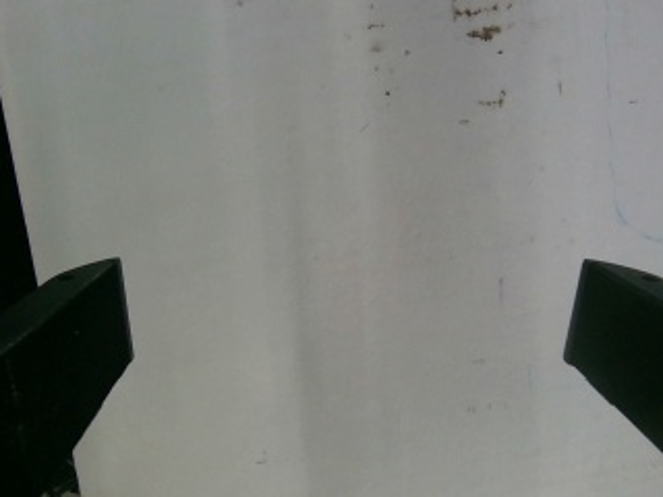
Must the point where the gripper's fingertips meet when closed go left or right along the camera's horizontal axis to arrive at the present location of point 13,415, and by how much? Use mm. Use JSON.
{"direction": "left", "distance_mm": 47}

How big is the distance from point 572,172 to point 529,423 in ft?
0.45

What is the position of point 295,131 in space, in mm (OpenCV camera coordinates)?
(-18, -58, 222)

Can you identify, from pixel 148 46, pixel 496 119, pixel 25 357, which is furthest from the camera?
pixel 496 119

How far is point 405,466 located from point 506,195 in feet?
0.51

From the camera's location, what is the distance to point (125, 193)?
0.22 meters

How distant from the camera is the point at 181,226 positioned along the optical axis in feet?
0.73

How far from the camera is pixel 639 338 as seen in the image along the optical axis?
0.261 ft

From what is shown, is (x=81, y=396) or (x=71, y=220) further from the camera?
(x=71, y=220)

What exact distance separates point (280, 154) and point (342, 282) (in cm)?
7.2

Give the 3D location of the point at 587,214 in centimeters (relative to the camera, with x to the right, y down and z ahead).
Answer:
(13.3, -1.8, 24.2)

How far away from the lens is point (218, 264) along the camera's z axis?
22.7 cm

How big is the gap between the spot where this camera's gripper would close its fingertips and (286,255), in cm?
11.9

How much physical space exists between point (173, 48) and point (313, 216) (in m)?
0.11

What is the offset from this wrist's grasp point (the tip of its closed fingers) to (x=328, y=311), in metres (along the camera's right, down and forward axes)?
(-0.004, 0.027, 0.123)

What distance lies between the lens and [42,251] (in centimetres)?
21.7

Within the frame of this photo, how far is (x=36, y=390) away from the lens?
0.217 ft

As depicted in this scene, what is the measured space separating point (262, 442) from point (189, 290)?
0.300ft

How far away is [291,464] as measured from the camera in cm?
24.5

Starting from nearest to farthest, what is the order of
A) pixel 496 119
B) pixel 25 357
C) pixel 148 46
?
pixel 25 357, pixel 148 46, pixel 496 119

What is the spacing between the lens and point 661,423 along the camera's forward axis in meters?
0.08

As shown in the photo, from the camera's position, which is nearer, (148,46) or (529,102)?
(148,46)

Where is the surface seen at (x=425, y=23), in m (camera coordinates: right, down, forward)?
(0.046, -0.110, 0.222)

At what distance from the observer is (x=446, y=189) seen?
233 millimetres

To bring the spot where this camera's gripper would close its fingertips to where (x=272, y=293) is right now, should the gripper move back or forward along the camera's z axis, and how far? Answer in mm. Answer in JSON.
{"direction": "forward", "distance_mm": 119}

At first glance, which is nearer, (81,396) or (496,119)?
(81,396)

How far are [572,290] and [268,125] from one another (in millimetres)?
182
